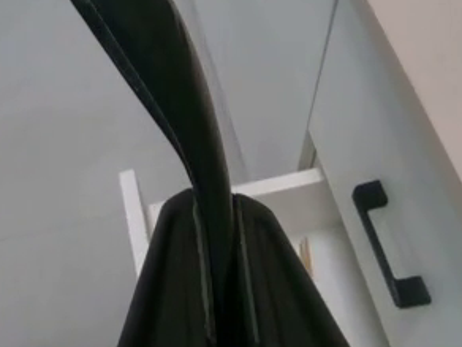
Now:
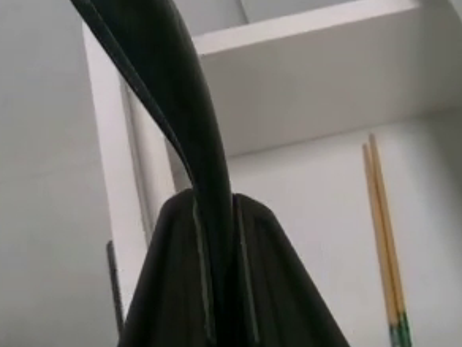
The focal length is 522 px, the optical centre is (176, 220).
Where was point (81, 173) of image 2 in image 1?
[94, 226]
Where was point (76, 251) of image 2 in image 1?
[92, 291]
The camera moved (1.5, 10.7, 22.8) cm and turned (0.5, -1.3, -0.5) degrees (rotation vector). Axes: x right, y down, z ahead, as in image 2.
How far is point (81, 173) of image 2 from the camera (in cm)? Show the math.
In image 1: (94, 226)
Lens distortion: small
Corrected for the turn = (94, 226) rotated by (-0.5, 1.3, 0.5) degrees = (106, 230)
Parallax in y = 230 - 173 = 57 px
Pixels from centre = 230 - 220 = 10 px
Depth = (focal length × move down - pixels from centre × move ahead) / parallax = (522 × 10.7 - 10 × 22.8) / 57 = (5585.4 - 228) / 57 = 5357.4 / 57 = 94.0 cm
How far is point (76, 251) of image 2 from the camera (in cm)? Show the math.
In image 1: (92, 291)
Lens distortion: small
Corrected for the turn = (92, 291) rotated by (-0.5, 1.3, 0.5) degrees = (103, 295)
Parallax in y = 295 - 251 = 44 px
Pixels from centre = 295 - 220 = 75 px
Depth = (focal length × move down - pixels from centre × move ahead) / parallax = (522 × 10.7 - 75 × 22.8) / 44 = (5585.4 - 1710) / 44 = 3875.4 / 44 = 88.1 cm
